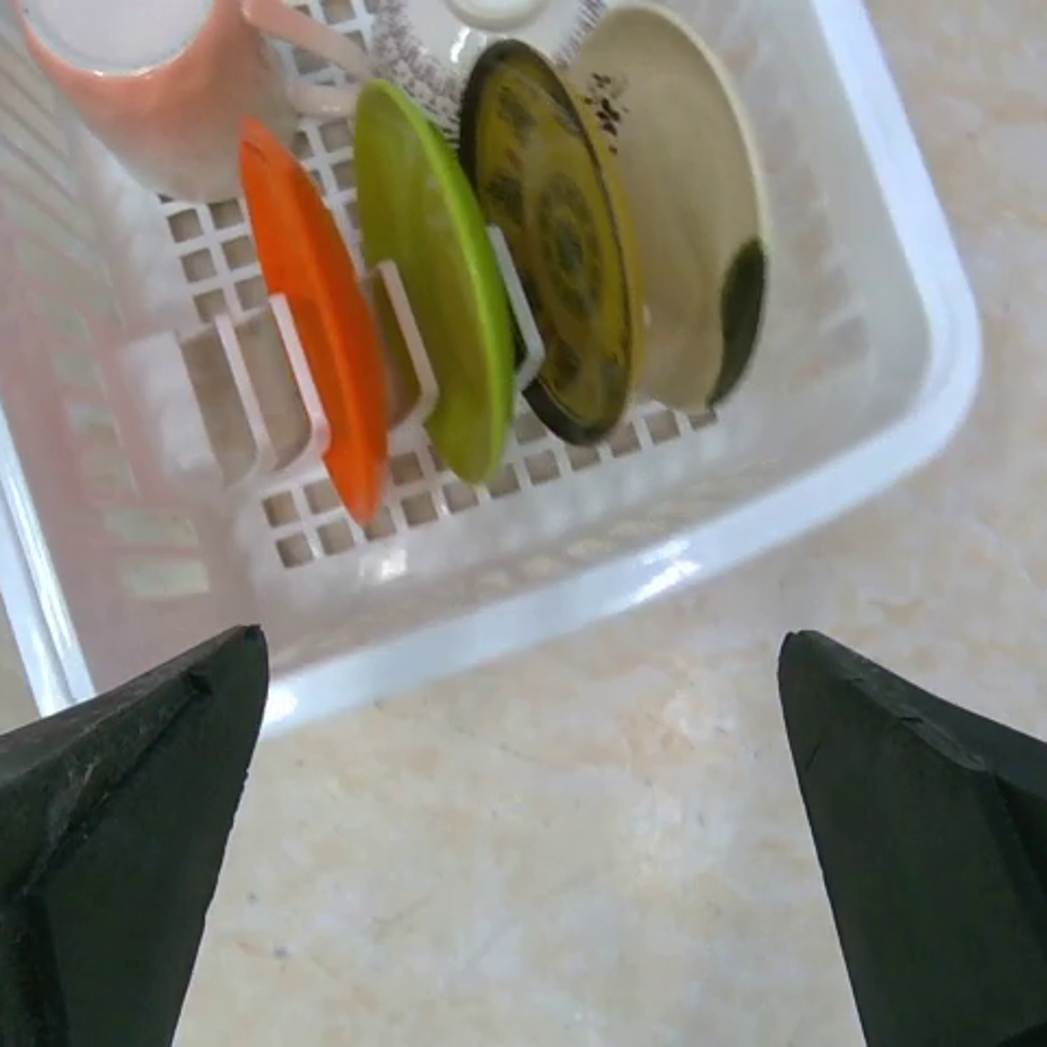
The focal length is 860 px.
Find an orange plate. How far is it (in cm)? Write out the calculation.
Location: (302, 251)
Endpoints: (262, 126), (381, 486)
Apparent size = √((381 - 262)² + (486 - 126)²) = 379 px
Physical size ≈ 12.3 cm
Depth = focal length × physical size / apparent size = 860 × 12.3 / 379 = 27.9 cm
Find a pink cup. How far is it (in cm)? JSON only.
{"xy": [162, 77], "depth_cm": 31.4}
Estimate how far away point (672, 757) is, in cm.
40.5
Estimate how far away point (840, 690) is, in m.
0.123
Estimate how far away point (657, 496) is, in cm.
40.2
